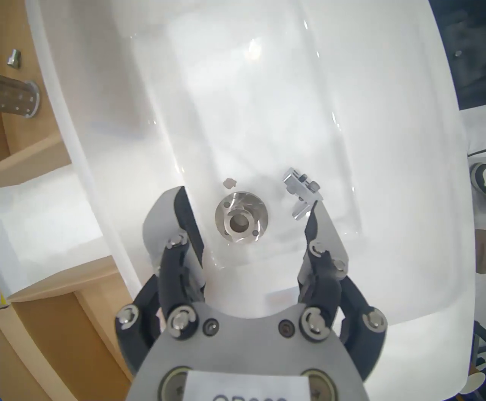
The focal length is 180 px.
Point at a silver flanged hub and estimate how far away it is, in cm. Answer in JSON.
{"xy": [242, 215], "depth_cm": 18.7}
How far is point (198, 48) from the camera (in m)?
0.173
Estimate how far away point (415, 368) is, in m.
0.225
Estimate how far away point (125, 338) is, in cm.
6.5
